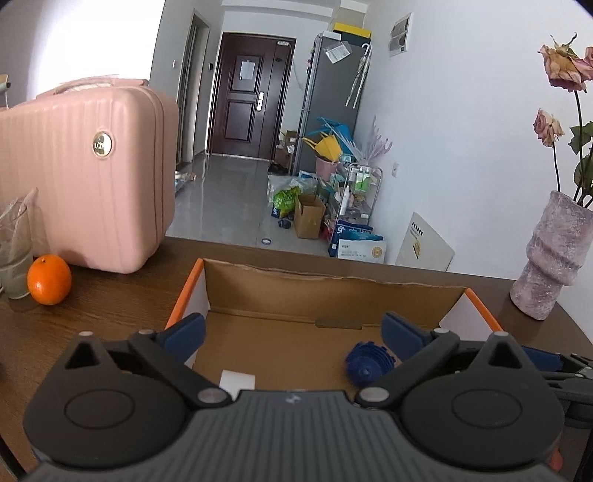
What depth would a depth sensor at the camera report for the pink hard case at pixel column 85, row 174? 23.5 cm.
I'm wondering how far the surface at column 320, row 165 is from the small white block at pixel column 237, row 382. 250.6 cm.
Which has the larger depth value, the small white block at pixel column 237, row 382 or the open cardboard box at pixel column 334, row 287? The open cardboard box.
Depth-wise, which is further back, the surface at column 441, row 133 or the surface at column 113, row 445? The surface at column 441, row 133.
Kindly provide the distance between the open cardboard box at pixel column 334, row 287 and the pink hard case at pixel column 85, row 174. 30.6 cm.
Pick the nearer of the surface at column 82, row 240 and the surface at column 320, row 165. The surface at column 82, row 240.
